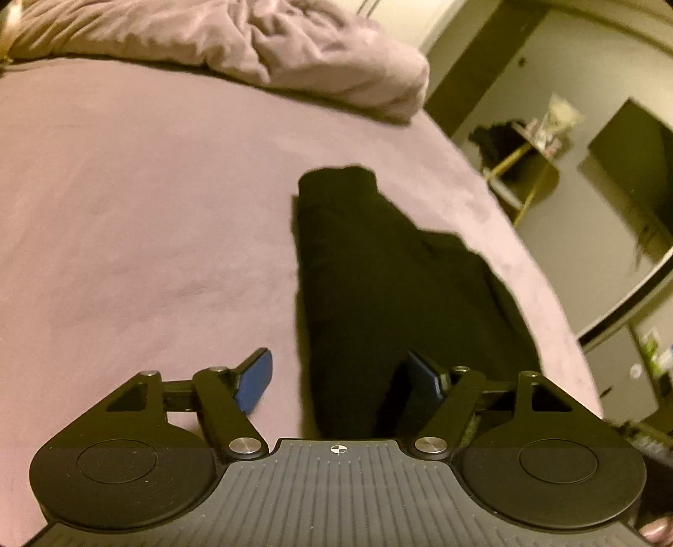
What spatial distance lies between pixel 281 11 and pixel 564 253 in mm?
2010

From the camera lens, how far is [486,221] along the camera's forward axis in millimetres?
516

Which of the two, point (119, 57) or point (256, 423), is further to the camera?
point (119, 57)

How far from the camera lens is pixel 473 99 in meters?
2.685

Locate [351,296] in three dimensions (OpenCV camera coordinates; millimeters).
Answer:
(9, 12, 181)

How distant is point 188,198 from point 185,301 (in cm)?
10.2

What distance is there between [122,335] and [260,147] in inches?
10.42

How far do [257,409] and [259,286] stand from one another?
0.086 meters

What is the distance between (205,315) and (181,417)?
0.224 ft

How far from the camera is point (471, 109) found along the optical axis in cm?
270.1

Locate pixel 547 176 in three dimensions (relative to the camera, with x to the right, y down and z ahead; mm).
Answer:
(1500, -709, 1781)

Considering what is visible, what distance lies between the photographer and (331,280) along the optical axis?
188 millimetres

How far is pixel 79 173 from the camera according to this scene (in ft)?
0.631

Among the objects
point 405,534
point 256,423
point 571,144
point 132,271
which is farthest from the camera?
point 571,144

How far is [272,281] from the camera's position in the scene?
22.1 cm

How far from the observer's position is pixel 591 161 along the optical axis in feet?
4.868

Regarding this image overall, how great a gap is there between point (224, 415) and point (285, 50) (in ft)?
1.864

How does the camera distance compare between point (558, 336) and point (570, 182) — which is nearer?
point (558, 336)

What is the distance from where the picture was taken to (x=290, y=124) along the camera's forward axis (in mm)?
415

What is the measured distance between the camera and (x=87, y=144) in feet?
0.705

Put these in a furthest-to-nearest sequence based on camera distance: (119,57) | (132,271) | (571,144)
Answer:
(571,144)
(119,57)
(132,271)

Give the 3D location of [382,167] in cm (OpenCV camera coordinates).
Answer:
(7.0, -16.1, 44.6)

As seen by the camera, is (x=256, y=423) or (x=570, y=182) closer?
(x=256, y=423)
